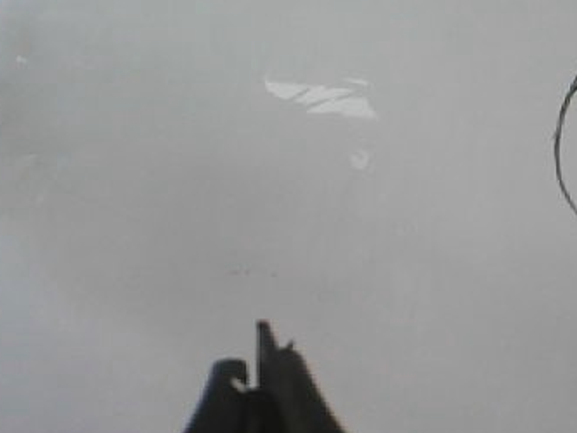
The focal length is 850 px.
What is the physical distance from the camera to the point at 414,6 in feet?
1.459

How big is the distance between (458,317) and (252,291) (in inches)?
4.88

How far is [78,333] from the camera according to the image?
569mm

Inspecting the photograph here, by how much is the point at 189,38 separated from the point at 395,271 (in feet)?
0.640

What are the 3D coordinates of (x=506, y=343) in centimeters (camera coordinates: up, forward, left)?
(-6.1, 41.8, -10.4)

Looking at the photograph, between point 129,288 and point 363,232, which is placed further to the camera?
point 129,288

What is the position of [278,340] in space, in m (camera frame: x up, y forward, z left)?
(-0.070, 0.486, 0.006)

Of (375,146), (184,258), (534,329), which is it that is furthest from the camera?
(184,258)

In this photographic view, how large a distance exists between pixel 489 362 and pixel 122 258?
245 mm

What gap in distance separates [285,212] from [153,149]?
0.347ft

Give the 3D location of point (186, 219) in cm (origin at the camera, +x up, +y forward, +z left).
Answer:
(-0.2, 52.3, 6.3)

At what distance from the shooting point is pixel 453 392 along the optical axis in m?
0.432

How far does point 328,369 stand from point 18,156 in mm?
281

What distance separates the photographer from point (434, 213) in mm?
438

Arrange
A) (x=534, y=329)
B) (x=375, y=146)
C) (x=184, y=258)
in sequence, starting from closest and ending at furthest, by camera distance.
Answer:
(x=534, y=329) < (x=375, y=146) < (x=184, y=258)

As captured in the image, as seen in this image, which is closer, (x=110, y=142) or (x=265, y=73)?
(x=265, y=73)

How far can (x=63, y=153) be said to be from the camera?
57.9 cm

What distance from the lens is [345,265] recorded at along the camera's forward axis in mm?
465

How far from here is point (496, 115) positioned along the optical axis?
422mm

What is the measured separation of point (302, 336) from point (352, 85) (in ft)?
0.464

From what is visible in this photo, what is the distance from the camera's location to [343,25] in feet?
1.529

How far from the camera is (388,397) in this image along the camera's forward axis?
0.451 m
